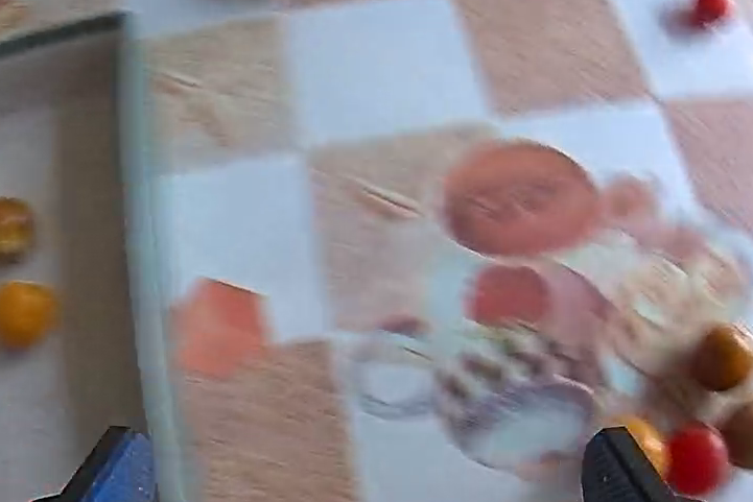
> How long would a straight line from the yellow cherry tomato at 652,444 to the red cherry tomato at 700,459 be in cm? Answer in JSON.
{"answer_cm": 1.6}
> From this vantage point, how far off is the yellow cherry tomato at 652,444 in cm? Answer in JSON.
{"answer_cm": 16.3}
